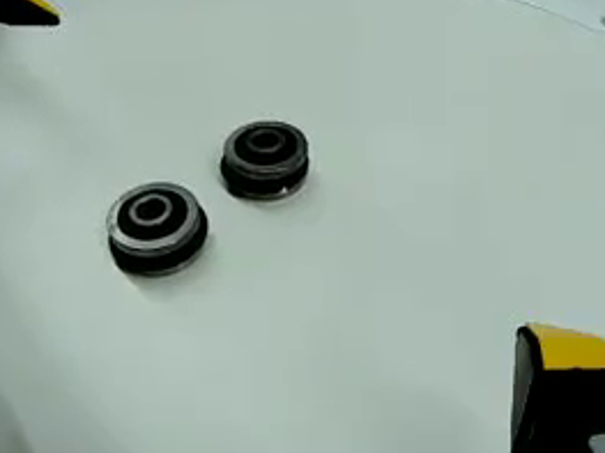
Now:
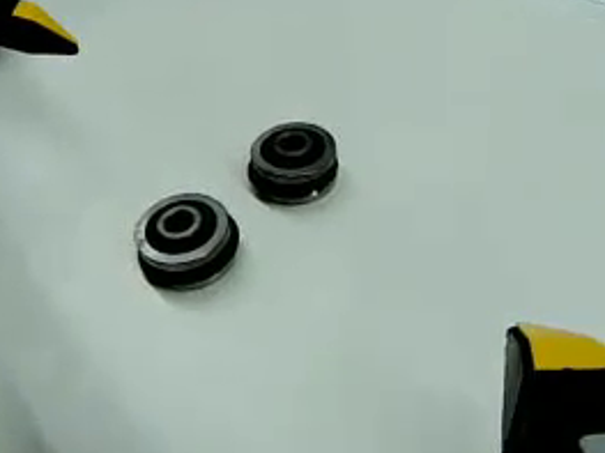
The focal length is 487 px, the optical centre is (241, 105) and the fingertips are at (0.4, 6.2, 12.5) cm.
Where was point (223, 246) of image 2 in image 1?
[192, 235]
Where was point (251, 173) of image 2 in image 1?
[224, 167]
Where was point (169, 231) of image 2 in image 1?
[140, 218]
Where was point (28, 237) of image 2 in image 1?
out of view
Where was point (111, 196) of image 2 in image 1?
[85, 182]
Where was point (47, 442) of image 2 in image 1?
[26, 439]
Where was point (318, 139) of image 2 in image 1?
[290, 137]
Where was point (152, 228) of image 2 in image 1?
[125, 215]
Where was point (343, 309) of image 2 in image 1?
[309, 303]
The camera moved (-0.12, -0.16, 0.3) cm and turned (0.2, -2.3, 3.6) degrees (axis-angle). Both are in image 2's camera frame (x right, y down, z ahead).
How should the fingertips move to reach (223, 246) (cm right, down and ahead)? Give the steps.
Same point in image 1: (192, 235)
Lens distortion: small
With the camera's turn undone = (192, 235) rotated by (-0.2, 2.3, -3.6) degrees = (220, 239)
Parallax in y = 239 - 246 = -7 px, too small to triangulate
Depth by eye ≈ 19.2 cm
Right of the camera = (x - centre x) × depth / focal length = (223 - 241) × 19.2 / 487 = -0.7 cm
Down from the camera = (y - centre y) × depth / focal length = (246 - 105) × 19.2 / 487 = 5.6 cm
Offset = (right, down, depth) - fingertips = (-0.7, 5.6, 19.2) - (0.4, 6.2, 12.5) = (-1.1, -0.6, 6.7) cm
Between the fingers? no
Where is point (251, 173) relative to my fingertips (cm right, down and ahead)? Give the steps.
Same point in image 1: (224, 167)
Lens distortion: small
With the camera's turn undone = (224, 167) rotated by (-0.2, 2.3, -3.6) degrees = (248, 169)
Parallax in y = 169 - 173 = -4 px, too small to triangulate
Depth by eye ≈ 23.6 cm
Right of the camera = (x - centre x) × depth / focal length = (251 - 241) × 23.6 / 487 = 0.5 cm
Down from the camera = (y - centre y) × depth / focal length = (173 - 105) × 23.6 / 487 = 3.3 cm
Offset = (right, down, depth) - fingertips = (0.5, 3.3, 23.6) - (0.4, 6.2, 12.5) = (0.1, -2.9, 11.1) cm
Between the fingers? no
